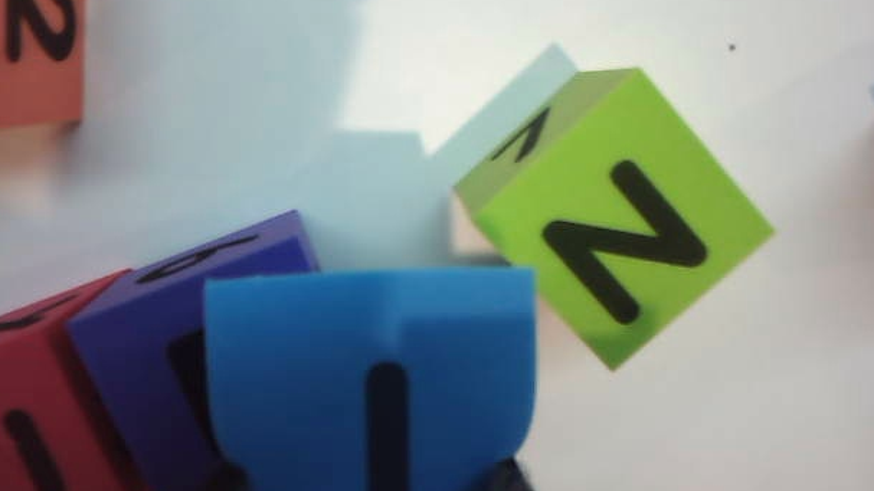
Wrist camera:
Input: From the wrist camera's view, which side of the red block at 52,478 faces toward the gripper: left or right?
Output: Right.
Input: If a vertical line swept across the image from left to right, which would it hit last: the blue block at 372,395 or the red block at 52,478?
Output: The blue block.
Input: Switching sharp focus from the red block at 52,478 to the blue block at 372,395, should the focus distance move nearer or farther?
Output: Nearer.
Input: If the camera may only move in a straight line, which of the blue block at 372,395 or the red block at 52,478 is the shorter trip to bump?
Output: The blue block.
